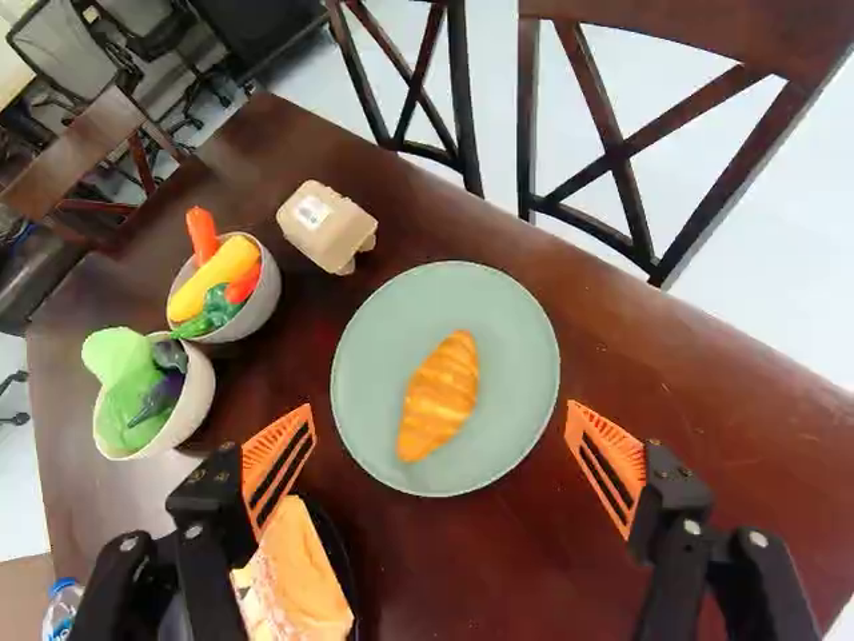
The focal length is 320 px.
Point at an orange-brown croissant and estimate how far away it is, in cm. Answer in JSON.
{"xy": [438, 397], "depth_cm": 30.2}
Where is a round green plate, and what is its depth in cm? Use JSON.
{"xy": [518, 322], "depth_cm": 34.2}
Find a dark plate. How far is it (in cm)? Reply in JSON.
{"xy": [335, 534], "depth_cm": 31.3}
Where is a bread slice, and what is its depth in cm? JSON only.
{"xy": [298, 574], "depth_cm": 26.7}
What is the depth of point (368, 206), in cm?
49.4
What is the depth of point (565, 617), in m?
0.251
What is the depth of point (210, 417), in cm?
43.6
